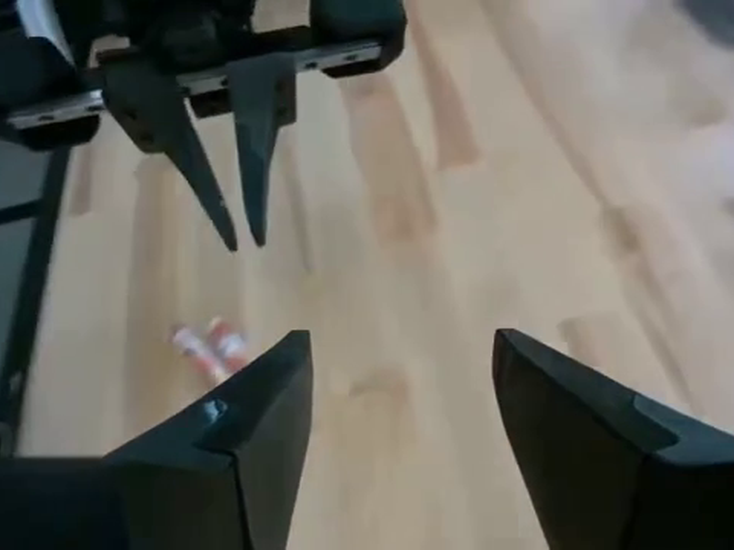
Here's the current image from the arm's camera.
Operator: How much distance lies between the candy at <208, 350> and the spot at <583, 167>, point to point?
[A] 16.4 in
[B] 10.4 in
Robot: B
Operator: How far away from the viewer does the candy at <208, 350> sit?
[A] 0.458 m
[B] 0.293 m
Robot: B
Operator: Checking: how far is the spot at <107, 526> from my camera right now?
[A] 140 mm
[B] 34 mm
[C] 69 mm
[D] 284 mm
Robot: B
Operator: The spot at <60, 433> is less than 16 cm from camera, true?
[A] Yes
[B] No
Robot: B
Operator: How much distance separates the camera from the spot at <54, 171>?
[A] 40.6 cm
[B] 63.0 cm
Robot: A
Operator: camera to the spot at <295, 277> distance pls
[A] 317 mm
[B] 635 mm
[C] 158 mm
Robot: A
